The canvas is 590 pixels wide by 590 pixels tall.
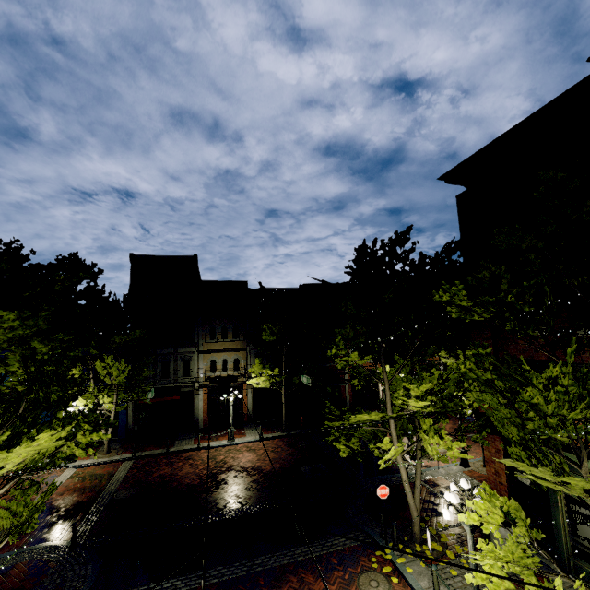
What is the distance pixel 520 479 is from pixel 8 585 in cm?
1743

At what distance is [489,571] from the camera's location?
550 cm

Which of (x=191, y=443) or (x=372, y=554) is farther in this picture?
(x=191, y=443)

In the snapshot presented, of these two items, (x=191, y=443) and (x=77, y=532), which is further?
(x=191, y=443)

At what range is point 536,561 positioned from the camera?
17.5 ft

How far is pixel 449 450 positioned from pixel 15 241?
12847mm

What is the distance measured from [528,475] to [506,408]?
1.10m

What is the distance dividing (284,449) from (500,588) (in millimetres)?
15643

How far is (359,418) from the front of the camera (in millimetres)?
9469

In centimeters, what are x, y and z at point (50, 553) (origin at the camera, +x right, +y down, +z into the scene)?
(-906, 957, 1092)

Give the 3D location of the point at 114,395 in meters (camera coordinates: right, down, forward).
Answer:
(-12.36, 6.92, 20.23)

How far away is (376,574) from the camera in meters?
9.38

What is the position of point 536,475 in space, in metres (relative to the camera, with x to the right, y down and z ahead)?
(4.39, 3.28, 5.37)

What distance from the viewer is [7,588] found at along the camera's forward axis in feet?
30.9

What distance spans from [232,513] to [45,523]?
26.6 ft

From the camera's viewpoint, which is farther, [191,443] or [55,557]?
[191,443]

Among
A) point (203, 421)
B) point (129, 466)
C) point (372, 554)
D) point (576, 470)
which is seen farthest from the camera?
point (203, 421)

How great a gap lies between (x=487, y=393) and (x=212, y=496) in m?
13.9

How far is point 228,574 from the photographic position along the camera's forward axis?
965 centimetres

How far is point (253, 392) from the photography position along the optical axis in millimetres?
25812

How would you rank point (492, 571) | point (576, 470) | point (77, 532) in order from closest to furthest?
point (492, 571), point (576, 470), point (77, 532)

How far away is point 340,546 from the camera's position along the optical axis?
420 inches

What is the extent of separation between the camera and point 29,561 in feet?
34.8
